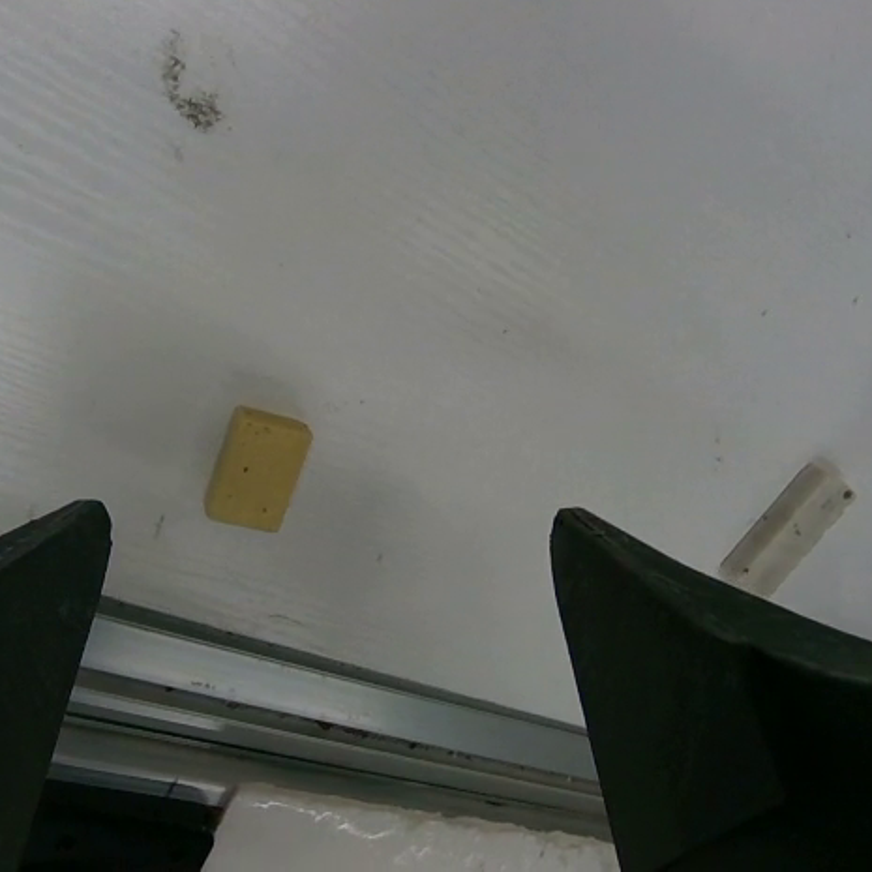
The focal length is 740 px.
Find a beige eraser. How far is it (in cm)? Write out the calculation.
Pixel: (261, 458)
Opposite edges: (239, 524), (276, 416)
Apparent size = √((276 - 239)² + (524 - 416)²) = 114 px
Actual size ≈ 3.3 cm
Depth = focal length × actual size / apparent size = 740 × 3.3 / 114 = 21.4 cm
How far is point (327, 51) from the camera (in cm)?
18.4
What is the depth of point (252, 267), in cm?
19.8
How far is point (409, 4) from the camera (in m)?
0.185
